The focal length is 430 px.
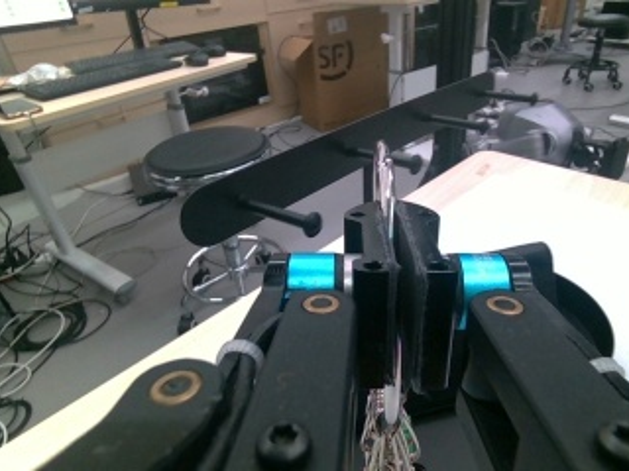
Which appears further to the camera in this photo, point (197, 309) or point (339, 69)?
point (339, 69)

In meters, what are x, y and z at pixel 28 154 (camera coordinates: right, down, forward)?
(-0.896, -0.257, 1.416)

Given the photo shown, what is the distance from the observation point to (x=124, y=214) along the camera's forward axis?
197.0 centimetres

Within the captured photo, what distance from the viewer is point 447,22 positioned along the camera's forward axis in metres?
1.18

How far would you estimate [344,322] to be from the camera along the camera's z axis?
0.227 feet

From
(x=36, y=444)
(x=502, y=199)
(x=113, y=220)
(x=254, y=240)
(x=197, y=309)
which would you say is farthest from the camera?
(x=113, y=220)

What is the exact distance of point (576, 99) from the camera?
2.69 m

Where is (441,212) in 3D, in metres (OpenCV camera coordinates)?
(0.153, -0.027, 0.503)

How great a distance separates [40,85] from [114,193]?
970 millimetres

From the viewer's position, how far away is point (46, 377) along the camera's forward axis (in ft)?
4.00

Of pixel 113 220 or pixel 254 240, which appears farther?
pixel 113 220

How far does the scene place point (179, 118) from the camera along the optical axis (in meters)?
1.74

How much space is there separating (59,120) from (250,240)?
659 mm

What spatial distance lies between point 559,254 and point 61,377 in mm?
1282

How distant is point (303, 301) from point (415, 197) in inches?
20.35

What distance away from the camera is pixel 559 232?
439mm

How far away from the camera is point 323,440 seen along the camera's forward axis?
0.157 ft

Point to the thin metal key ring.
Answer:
(384,187)
